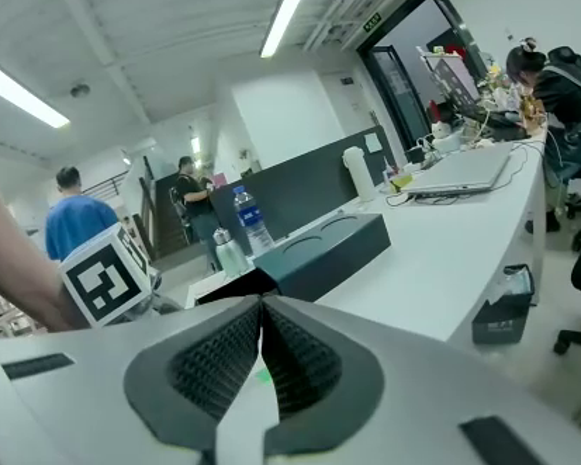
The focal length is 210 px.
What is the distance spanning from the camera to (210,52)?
195.3cm

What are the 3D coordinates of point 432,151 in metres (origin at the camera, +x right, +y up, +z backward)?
(0.659, 0.342, -0.843)

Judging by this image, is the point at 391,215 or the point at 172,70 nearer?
the point at 391,215

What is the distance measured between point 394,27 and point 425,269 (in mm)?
4170

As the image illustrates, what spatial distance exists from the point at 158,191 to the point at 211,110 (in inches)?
70.62

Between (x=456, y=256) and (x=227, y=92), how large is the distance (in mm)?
3084

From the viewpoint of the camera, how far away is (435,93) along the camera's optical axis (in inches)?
109.47

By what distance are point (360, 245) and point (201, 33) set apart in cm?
266.8

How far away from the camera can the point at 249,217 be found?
570mm

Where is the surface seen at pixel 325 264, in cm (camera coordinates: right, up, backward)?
(5.8, -5.4, -35.6)

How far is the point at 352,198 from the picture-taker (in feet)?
2.70

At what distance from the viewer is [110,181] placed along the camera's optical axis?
9.276 ft

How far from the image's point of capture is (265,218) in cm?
68.6

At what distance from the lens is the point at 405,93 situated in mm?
3263

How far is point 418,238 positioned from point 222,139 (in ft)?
12.39

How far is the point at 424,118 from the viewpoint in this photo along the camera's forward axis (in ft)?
11.04

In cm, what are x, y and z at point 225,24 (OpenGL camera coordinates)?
(-67.3, 231.2, -160.1)

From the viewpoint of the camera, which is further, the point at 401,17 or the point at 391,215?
the point at 401,17

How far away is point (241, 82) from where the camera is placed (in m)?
2.35

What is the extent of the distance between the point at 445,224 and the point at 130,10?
248.7 cm

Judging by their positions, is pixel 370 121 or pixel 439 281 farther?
pixel 370 121

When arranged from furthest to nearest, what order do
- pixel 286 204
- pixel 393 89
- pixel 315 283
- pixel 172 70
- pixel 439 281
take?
pixel 393 89, pixel 172 70, pixel 286 204, pixel 315 283, pixel 439 281

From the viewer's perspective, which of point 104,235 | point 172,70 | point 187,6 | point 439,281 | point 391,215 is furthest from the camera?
point 172,70
